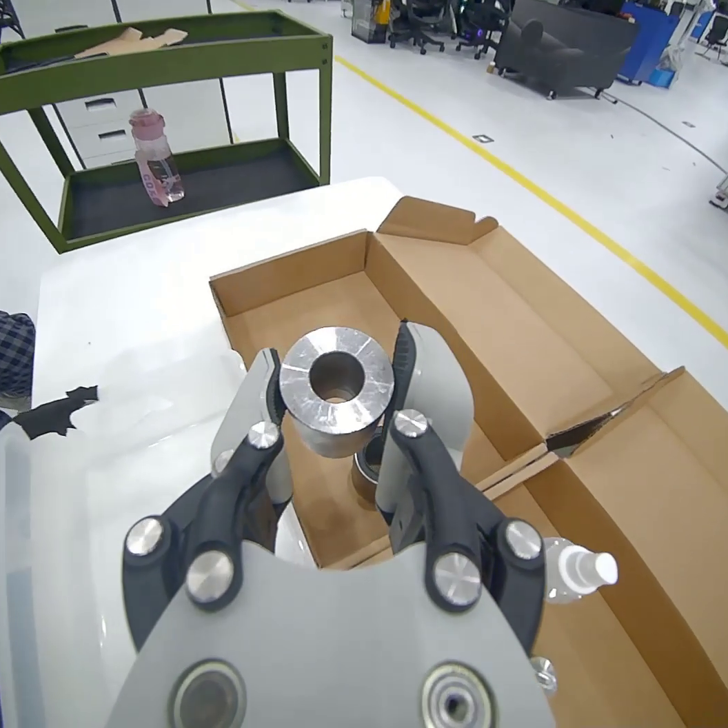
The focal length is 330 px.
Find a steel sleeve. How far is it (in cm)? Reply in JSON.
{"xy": [331, 417], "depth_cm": 10.8}
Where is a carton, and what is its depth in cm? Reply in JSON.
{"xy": [305, 314], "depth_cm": 42.7}
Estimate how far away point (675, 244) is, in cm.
154.0
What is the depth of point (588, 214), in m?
1.650
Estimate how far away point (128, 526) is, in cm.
29.3
